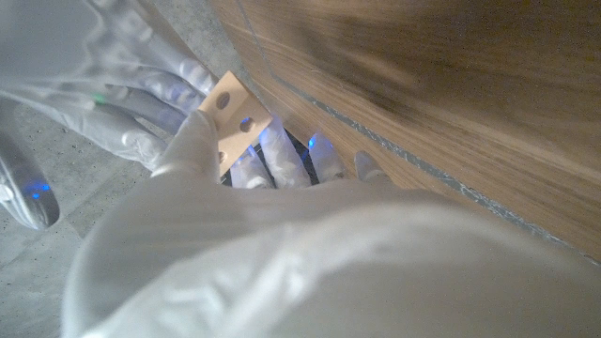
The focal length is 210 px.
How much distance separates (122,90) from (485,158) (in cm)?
27.6

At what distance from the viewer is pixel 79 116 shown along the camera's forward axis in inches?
5.36

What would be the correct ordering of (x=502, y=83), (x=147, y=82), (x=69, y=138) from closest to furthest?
(x=502, y=83) < (x=147, y=82) < (x=69, y=138)

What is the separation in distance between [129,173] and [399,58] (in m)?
0.745

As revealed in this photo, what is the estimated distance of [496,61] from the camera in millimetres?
120

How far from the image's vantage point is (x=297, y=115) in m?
0.516

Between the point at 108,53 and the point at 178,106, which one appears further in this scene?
the point at 178,106

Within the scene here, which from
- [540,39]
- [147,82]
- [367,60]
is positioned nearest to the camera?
[540,39]

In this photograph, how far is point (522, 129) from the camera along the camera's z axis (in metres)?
0.131

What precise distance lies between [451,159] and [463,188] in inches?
1.38

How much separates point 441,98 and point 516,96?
0.045 meters

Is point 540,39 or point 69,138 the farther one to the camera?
point 69,138

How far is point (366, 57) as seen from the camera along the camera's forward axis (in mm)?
202

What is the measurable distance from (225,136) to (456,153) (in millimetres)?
195

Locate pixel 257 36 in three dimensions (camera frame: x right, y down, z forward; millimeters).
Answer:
(-72, -238, 391)

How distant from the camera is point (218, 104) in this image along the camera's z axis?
121 millimetres

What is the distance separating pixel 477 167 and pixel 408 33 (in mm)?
117

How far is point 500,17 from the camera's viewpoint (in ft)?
0.352

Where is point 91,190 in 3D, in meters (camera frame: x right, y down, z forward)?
(-0.585, 0.041, 0.598)

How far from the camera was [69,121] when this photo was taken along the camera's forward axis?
13.7 cm

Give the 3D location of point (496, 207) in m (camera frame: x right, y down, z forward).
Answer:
(0.181, 0.028, 0.189)

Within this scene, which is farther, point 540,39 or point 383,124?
point 383,124

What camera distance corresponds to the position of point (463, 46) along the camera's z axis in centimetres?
12.9
